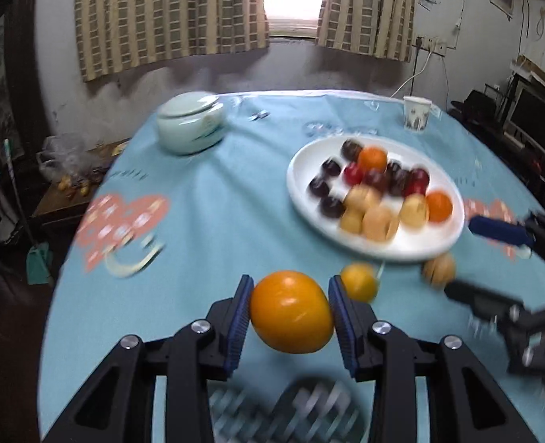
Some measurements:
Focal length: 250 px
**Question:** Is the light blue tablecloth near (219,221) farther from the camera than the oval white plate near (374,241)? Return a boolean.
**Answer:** True

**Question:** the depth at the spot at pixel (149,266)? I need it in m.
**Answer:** 0.246 meters.

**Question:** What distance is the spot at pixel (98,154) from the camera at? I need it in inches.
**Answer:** 38.0 inches.

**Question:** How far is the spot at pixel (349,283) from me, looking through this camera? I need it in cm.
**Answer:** 20.7 centimeters.

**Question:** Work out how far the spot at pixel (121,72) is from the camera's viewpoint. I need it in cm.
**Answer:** 82.6 centimeters.

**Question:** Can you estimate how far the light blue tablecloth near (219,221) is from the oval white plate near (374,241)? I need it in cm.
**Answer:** 18.3 centimeters.

